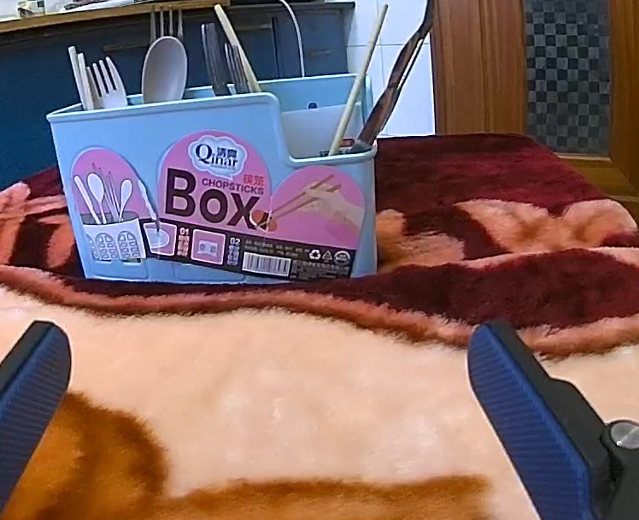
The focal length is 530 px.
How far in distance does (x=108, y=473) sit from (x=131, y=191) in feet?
0.543

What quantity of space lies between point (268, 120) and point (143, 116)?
0.225 feet

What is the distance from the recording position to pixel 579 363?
0.199m

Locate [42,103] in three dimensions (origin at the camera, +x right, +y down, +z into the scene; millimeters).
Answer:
(-472, -258, 776)

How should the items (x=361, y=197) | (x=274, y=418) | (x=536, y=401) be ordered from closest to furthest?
1. (x=536, y=401)
2. (x=274, y=418)
3. (x=361, y=197)

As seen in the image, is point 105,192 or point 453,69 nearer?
point 105,192

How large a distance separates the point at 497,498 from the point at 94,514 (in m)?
0.127

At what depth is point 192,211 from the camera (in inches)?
11.03

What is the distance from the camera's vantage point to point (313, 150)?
319 millimetres

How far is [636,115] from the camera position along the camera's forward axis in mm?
1214

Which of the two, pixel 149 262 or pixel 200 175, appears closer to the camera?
pixel 200 175

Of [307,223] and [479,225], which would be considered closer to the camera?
[307,223]

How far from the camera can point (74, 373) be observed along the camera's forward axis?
0.709 feet

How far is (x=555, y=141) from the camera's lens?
135.8cm

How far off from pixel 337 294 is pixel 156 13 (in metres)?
0.875

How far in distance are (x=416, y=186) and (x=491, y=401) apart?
320 mm

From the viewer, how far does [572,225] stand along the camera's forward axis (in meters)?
0.327

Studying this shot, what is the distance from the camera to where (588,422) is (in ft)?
0.264

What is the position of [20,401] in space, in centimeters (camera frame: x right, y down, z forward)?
(-5.5, 2.9, 8.5)

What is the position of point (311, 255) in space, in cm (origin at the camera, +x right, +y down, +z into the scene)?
(-0.4, -0.3, 28.9)

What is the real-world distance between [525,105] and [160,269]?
1322mm

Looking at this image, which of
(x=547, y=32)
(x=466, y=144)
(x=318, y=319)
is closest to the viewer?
(x=318, y=319)

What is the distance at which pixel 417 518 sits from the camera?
0.144 metres
